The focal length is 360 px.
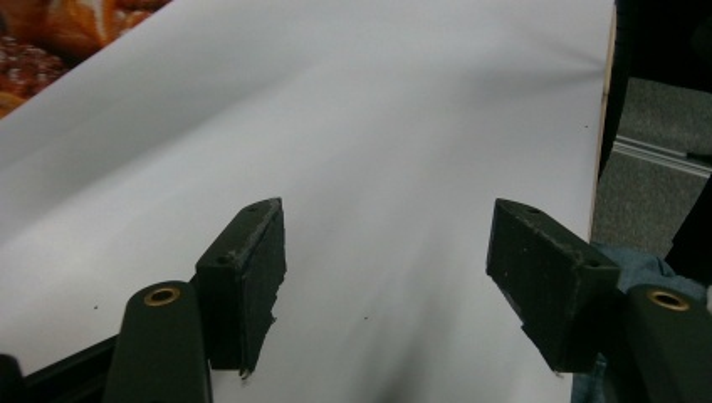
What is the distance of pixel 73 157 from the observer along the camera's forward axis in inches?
7.96

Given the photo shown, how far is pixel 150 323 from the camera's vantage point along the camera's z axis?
0.06 meters

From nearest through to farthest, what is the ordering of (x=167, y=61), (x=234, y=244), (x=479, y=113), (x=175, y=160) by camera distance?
(x=234, y=244), (x=175, y=160), (x=479, y=113), (x=167, y=61)

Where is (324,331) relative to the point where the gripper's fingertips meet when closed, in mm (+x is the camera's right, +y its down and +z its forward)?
(-22, 43, 25)

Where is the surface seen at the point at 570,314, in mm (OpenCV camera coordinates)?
(42, 22, 70)

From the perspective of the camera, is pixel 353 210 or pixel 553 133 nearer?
pixel 353 210

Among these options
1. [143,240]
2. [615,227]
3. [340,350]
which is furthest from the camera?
[615,227]

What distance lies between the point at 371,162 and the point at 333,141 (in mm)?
27

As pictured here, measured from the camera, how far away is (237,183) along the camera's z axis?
0.617ft

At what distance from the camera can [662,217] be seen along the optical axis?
0.87 m

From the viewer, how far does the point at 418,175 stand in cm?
19.1

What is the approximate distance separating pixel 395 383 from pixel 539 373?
0.168 ft

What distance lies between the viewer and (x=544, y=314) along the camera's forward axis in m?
0.08

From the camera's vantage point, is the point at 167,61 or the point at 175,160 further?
the point at 167,61

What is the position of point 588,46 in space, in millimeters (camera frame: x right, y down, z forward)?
(185, -122, 285)

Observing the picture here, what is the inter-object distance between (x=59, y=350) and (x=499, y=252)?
6.19 inches

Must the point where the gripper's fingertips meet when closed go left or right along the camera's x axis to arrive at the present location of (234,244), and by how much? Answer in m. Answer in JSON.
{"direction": "left", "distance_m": 0.036}

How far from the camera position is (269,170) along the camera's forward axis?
194 mm

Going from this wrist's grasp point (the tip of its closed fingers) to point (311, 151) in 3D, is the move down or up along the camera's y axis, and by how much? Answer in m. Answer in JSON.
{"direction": "up", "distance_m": 0.034}

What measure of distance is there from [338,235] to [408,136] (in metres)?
0.08

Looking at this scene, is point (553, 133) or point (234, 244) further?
point (553, 133)

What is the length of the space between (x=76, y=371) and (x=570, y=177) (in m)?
0.21

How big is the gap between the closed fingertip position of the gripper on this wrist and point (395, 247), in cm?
5.2

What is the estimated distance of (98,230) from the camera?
16.9 centimetres

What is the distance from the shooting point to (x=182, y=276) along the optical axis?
0.15 meters

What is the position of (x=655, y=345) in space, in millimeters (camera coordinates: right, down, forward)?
(47, 22, 56)

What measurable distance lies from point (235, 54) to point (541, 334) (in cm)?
27.6
